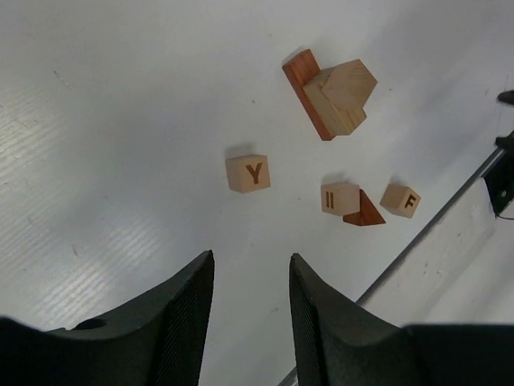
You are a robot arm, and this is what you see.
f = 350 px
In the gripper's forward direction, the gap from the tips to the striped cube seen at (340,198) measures 0.174 meters.
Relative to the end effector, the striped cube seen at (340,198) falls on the right.
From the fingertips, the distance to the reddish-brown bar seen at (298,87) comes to 0.249 meters.
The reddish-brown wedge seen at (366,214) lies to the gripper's right.
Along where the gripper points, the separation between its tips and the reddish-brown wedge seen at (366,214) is 0.174 meters.
